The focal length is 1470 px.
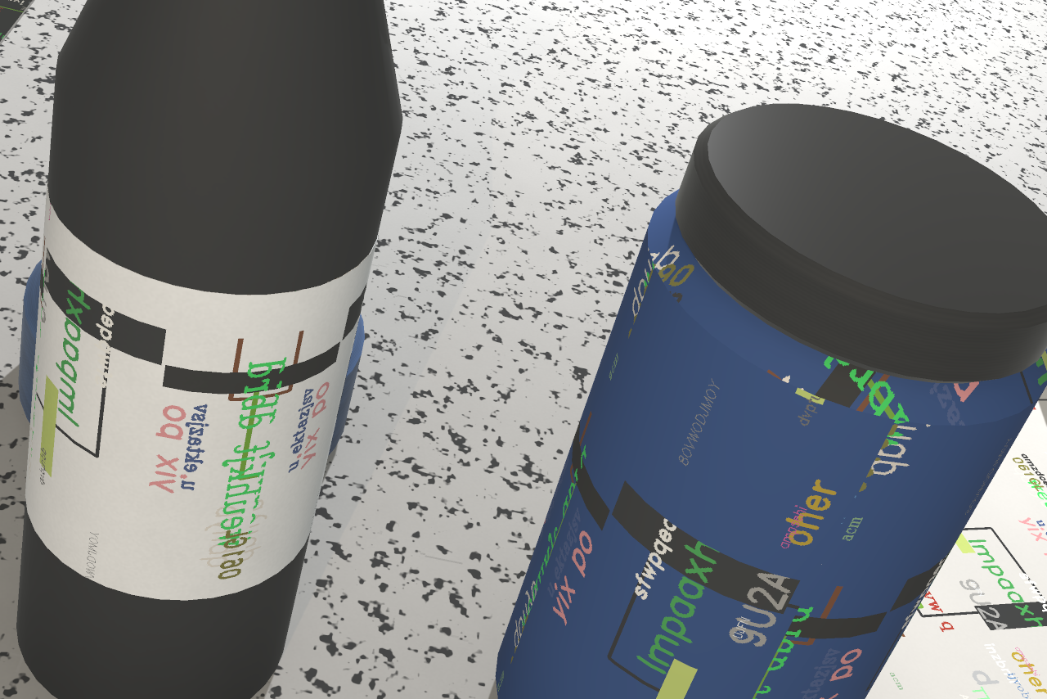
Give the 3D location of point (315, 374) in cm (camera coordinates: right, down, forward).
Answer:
(-3.9, 0.5, 27.1)

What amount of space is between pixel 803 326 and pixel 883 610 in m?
0.07

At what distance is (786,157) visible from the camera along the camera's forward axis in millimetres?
270

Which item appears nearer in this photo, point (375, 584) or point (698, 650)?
point (698, 650)

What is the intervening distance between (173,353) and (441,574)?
136 millimetres

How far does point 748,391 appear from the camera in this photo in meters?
0.25

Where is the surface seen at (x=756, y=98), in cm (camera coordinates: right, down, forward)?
(10.5, -11.3, 66.0)

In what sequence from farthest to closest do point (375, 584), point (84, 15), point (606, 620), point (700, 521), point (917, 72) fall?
1. point (917, 72)
2. point (375, 584)
3. point (606, 620)
4. point (700, 521)
5. point (84, 15)

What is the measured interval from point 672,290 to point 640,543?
2.01 inches

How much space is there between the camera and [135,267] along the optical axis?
0.24m

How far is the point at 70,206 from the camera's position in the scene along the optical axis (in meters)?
0.25

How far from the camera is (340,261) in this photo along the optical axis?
257 millimetres

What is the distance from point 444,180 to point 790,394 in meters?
0.30

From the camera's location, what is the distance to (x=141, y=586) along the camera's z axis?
0.941 ft

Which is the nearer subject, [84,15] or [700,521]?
[84,15]

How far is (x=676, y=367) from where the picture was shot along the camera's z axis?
261mm

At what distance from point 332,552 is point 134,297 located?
0.441 ft

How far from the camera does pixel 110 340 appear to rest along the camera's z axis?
255 mm

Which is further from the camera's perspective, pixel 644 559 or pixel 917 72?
pixel 917 72

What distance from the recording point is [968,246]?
25.9cm

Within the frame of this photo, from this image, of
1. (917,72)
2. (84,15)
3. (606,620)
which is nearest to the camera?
(84,15)

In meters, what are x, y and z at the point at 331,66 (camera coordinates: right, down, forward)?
(-0.031, -0.045, 0.236)

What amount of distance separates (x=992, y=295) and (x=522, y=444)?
195 mm
